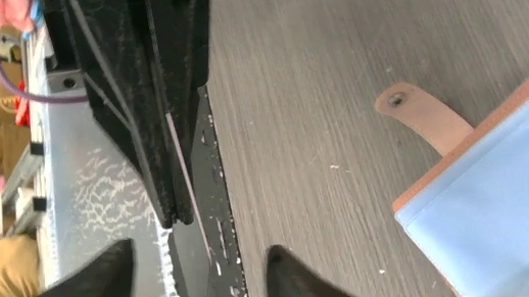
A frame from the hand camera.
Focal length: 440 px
From the hand's current position, the card holder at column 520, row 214 is to the right.
